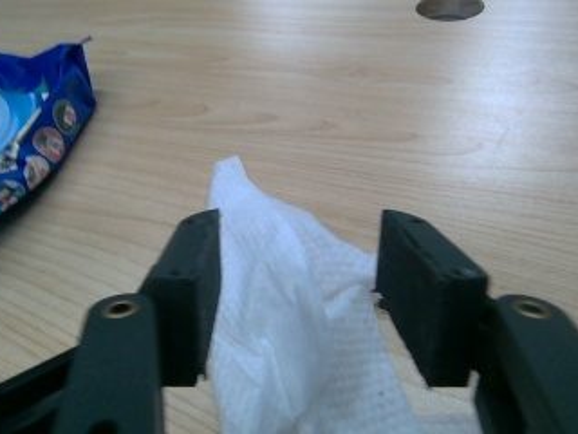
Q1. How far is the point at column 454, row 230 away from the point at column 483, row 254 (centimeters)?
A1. 1.6

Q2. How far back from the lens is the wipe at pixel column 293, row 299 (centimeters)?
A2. 15.2

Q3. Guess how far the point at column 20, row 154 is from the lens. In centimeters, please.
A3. 20.3

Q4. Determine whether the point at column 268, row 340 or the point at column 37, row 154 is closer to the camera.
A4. point at column 268, row 340

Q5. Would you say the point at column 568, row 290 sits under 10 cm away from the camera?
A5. no

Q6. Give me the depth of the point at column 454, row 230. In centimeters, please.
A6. 17.8

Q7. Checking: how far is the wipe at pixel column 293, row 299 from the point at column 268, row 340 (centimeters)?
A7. 1.9

